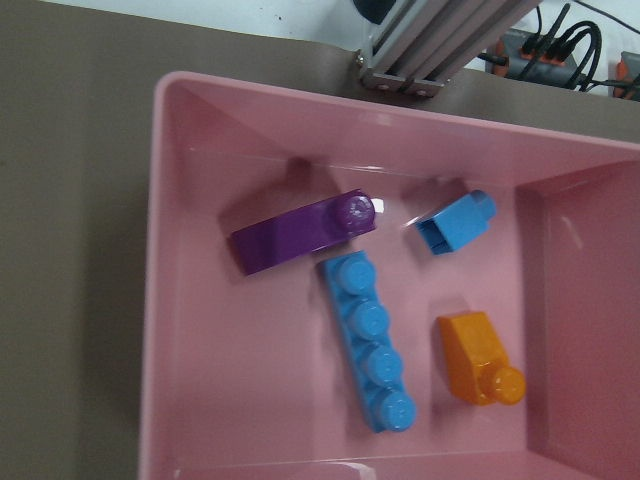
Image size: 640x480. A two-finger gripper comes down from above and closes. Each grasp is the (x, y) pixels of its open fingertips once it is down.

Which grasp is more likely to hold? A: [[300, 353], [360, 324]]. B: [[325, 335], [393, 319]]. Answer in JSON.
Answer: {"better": "B", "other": "finger_hits_object"}

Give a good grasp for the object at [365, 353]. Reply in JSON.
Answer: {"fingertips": [[330, 350], [395, 327]]}

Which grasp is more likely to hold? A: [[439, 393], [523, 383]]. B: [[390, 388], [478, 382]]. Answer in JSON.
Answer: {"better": "A", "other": "finger_hits_object"}

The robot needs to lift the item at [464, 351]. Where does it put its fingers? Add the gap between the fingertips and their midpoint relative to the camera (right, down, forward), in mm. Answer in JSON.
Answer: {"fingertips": [[443, 376], [514, 346]], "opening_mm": 63, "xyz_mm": [119, 88, 346]}

